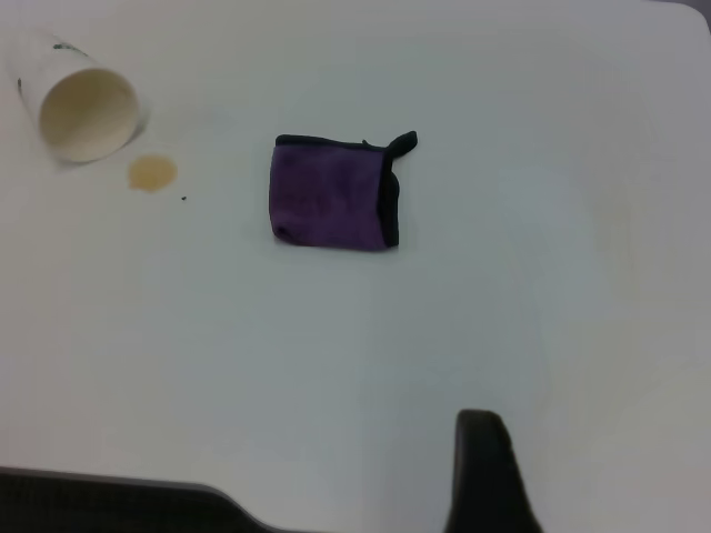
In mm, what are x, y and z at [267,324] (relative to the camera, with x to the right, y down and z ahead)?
(-65, 41, 530)

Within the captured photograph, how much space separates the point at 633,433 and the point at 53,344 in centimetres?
43.5

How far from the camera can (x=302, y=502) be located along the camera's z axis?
1.518ft

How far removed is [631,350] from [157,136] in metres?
0.45

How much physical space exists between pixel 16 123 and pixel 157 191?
159 mm

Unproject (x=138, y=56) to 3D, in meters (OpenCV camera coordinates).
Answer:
(-0.210, -0.216, 0.679)

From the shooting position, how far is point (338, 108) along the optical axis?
649 millimetres

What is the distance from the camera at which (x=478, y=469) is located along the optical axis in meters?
0.10

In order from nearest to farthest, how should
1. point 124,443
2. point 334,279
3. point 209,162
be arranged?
point 124,443 → point 334,279 → point 209,162

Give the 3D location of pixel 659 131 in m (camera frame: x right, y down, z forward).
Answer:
(0.293, -0.133, 0.645)

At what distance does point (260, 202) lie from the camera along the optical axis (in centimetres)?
59.0

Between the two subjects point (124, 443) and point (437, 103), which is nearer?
point (124, 443)

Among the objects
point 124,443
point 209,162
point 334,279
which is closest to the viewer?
point 124,443

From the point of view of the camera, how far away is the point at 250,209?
0.59 metres

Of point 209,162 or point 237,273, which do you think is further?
point 209,162

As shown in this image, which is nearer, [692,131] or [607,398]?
[607,398]

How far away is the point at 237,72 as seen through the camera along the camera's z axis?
0.67 meters

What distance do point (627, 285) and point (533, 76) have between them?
9.60 inches

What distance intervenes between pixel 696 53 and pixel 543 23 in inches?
6.21

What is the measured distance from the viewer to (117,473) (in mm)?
469

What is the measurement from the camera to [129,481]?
0.47 metres

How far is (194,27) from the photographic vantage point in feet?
2.30

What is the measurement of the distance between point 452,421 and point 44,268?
0.35 m
